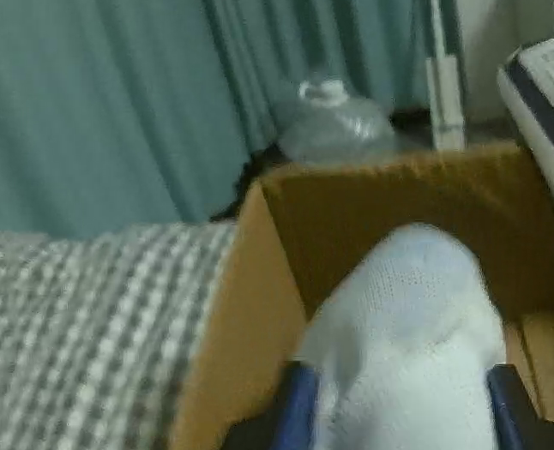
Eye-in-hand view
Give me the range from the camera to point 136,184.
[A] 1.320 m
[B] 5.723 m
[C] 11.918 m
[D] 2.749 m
[A]
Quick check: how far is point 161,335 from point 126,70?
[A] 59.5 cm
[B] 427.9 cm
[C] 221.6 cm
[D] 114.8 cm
[D]
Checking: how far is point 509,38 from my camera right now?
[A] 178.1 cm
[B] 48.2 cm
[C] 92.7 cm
[A]
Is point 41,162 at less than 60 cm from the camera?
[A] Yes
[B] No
[B]
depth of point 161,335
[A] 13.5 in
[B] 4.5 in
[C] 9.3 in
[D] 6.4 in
[A]
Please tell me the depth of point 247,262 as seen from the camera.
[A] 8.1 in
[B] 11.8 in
[A]
